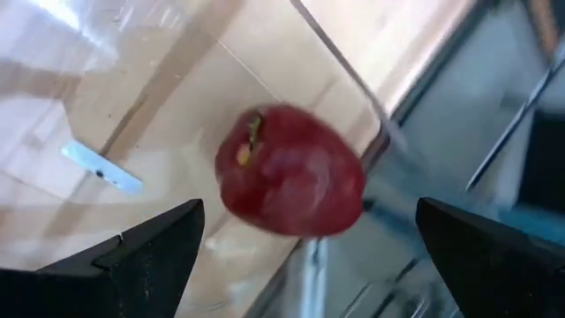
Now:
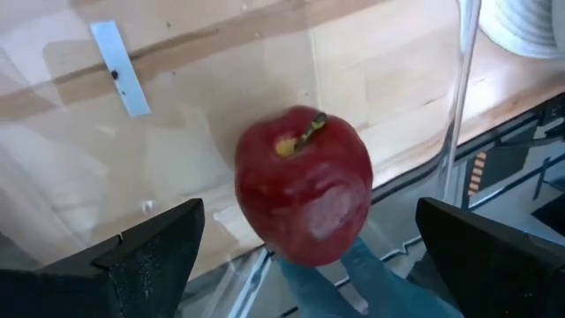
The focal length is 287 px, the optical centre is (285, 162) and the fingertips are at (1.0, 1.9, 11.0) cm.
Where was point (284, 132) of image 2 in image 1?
[239, 144]
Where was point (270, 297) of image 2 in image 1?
[341, 267]
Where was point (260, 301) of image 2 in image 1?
[333, 276]
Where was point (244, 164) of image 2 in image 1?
[222, 183]
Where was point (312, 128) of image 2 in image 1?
[253, 129]
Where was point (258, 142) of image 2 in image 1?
[226, 162]
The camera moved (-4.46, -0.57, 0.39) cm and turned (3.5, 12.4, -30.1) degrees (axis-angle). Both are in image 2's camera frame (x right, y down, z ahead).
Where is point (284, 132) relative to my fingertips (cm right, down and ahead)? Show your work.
In image 1: (239, 144)
Lens distortion: small
With the camera's turn undone = (239, 144) rotated by (-3.5, -12.4, 30.1) degrees = (187, 122)
Shift in x = 187 − 284 = -97 px
Pixels from centre = 187 − 285 = -98 px
Depth = (focal length × move right − pixels from centre × move ahead) / shift = (287 × (-4.46) − (-98) × 0.39) / (-97) = (-1280.02 − (-38.22)) / (-97) = -1241.8 / (-97) = 12.8 cm
Right of the camera = (x − centre x) × depth / focal length = (284 − 285) × 12.8 / 287 = 0.0 cm
Down from the camera = (y − centre y) × depth / focal length = (132 − 162) × 12.8 / 287 = -1.3 cm
From the fingertips = (right, down, depth) − fingertips = (0.0, -1.3, 12.8) − (1.0, 1.9, 11.0) = (-1.0, -3.2, 1.8) cm
Between the fingers? no
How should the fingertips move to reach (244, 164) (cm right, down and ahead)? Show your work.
In image 1: (222, 183)
Lens distortion: small
With the camera's turn undone = (222, 183) rotated by (-3.5, -12.4, 30.1) degrees = (148, 148)
Shift in x = 148 − 244 = -96 px
Pixels from centre = 148 − 285 = -137 px
Depth = (focal length × move right − pixels from centre × move ahead) / shift = (287 × (-4.46) − (-137) × 0.39) / (-96) = (-1280.02 − (-53.43)) / (-96) = -1226.59 / (-96) = 12.8 cm
Right of the camera = (x − centre x) × depth / focal length = (244 − 285) × 12.8 / 287 = -1.8 cm
Down from the camera = (y − centre y) × depth / focal length = (164 − 162) × 12.8 / 287 = 0.1 cm
From the fingertips = (right, down, depth) − fingertips = (-1.8, 0.1, 12.8) − (1.0, 1.9, 11.0) = (-2.8, -1.8, 1.8) cm
Between the fingers? no
